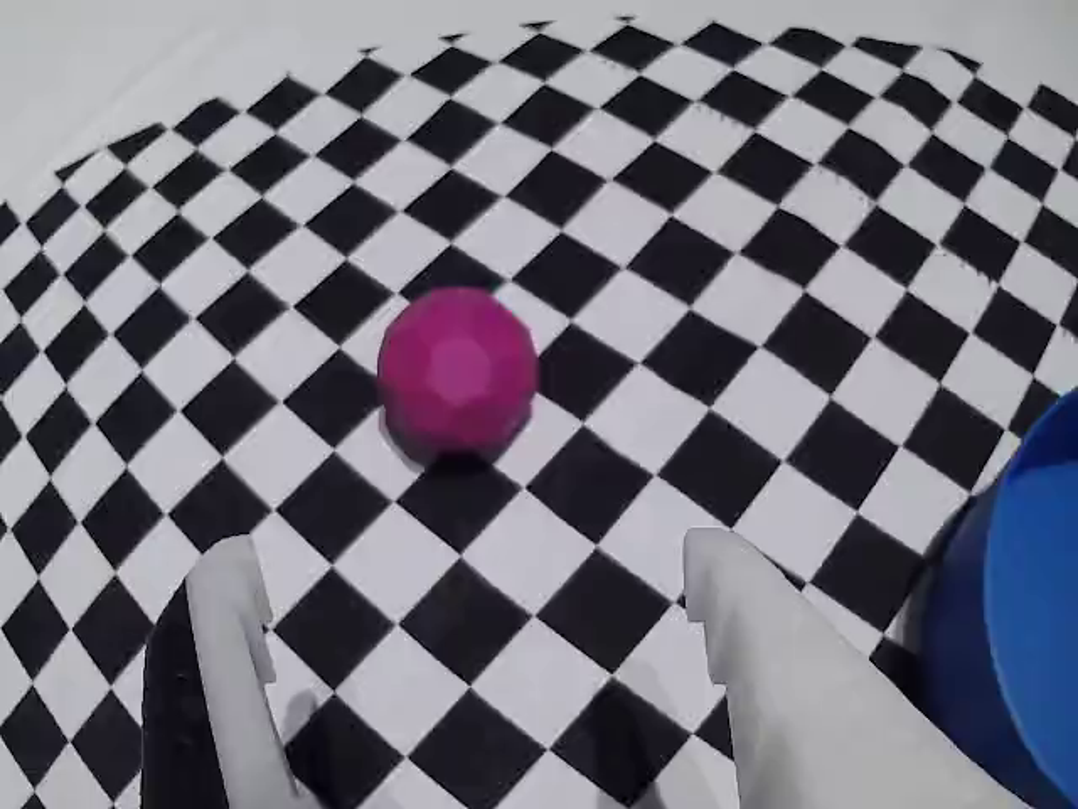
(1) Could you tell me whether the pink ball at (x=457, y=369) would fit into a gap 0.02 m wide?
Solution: no
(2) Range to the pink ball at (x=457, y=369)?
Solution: ~17.9 cm
